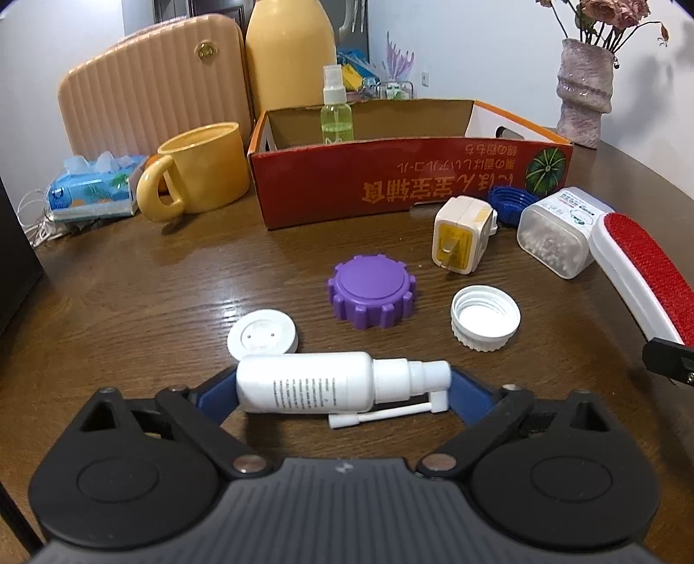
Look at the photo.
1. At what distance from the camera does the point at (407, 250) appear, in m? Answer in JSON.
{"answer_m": 0.241}
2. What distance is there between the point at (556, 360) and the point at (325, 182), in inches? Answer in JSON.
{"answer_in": 8.3}
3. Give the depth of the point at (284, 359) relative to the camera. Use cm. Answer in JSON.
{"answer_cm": 13.4}
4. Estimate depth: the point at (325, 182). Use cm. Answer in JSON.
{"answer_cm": 25.1}
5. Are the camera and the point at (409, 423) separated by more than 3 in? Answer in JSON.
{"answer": true}
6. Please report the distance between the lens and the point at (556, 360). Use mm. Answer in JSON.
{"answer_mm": 157}
